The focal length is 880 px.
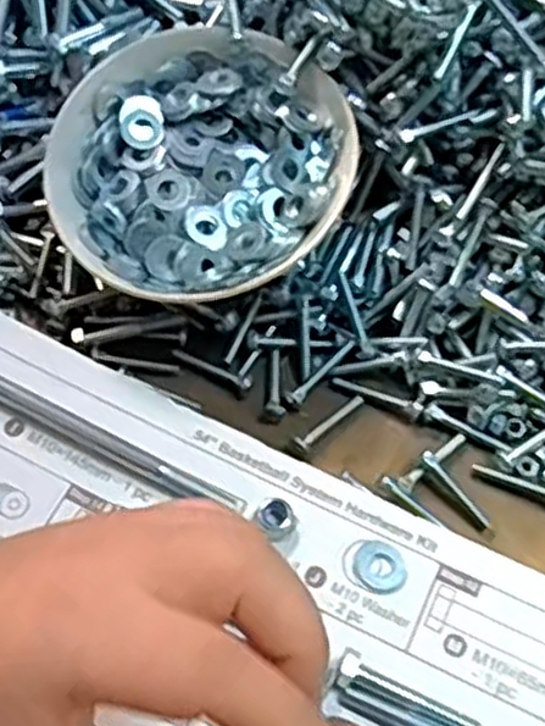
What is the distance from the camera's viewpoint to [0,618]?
0.192 metres

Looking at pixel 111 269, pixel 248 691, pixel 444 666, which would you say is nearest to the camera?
pixel 248 691

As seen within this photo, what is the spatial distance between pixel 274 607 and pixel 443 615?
0.175 meters

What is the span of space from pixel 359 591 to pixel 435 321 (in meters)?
0.135

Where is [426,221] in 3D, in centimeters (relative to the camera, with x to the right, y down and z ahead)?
(7.2, -6.6, 42.4)

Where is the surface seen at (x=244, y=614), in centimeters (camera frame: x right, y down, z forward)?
(-0.6, 5.7, 20.0)

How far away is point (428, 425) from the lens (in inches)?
16.38

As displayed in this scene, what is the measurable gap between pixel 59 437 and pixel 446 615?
7.04 inches

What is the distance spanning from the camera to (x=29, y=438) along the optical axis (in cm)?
38.0

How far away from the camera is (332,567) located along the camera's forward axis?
0.361 m

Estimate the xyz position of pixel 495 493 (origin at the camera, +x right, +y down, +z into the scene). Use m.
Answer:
(0.100, 0.059, 0.404)

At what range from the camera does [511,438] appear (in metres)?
0.414

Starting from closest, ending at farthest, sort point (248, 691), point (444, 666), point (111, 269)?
point (248, 691)
point (444, 666)
point (111, 269)

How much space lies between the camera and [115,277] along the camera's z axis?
1.281 ft

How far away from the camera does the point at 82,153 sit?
41.1 centimetres

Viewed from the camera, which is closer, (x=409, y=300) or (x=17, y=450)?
(x=17, y=450)

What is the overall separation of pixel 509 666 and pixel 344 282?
184mm

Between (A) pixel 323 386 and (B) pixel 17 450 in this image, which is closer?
(B) pixel 17 450

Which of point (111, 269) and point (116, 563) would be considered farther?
point (111, 269)

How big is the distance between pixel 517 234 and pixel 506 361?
0.058 metres

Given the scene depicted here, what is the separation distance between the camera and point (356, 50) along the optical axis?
0.417 meters

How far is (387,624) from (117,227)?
210 millimetres

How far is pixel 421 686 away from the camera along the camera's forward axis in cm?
34.0
